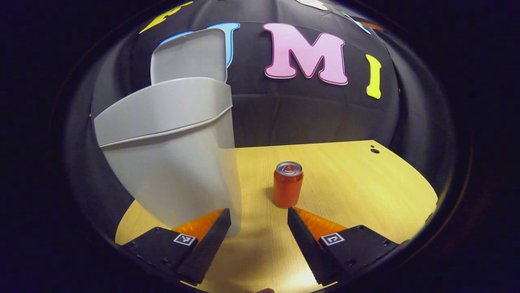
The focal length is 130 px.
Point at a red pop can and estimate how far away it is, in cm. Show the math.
Position in the image: (287, 185)
Endpoints: (273, 184), (302, 185)
Size in the image = sqrt((302 - 273)^2 + (185 - 184)^2) = 29 px
Real size ≈ 6.0 cm
Depth = focal length * real size / size in the image = 130 * 6.0 / 29 = 26.9 cm
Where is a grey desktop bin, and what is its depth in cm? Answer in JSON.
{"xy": [170, 162], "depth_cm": 10.6}
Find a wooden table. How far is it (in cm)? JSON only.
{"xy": [357, 183], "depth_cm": 32.8}
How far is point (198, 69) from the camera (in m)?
0.206
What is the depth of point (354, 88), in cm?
41.9
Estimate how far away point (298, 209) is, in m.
0.128
